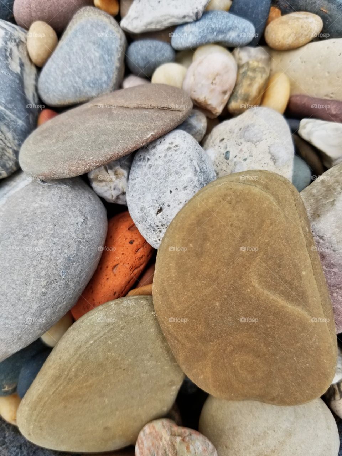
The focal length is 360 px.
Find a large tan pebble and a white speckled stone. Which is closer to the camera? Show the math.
Large tan pebble: pixel (211, 82), depth ≈ 20.1 cm
White speckled stone: pixel (165, 182), depth ≈ 17.9 cm
Comparison: 17.9 < 20.1
Answer: white speckled stone
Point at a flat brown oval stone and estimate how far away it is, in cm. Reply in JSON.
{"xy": [246, 293], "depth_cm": 16.7}
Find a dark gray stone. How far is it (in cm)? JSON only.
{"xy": [84, 60], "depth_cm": 20.8}
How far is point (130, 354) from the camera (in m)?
0.185
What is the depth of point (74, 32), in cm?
20.9
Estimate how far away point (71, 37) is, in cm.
20.9
